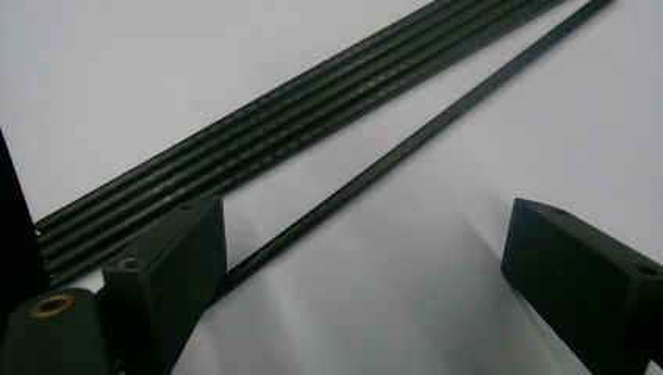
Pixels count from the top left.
Q1. If I'm looking through this camera, how far away is the spot at 182,132 in inches?
A1. About 5 inches

Q2. Give the pixel coordinates of a single stick.
A2. 407,141

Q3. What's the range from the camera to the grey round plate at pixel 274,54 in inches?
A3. Not in view

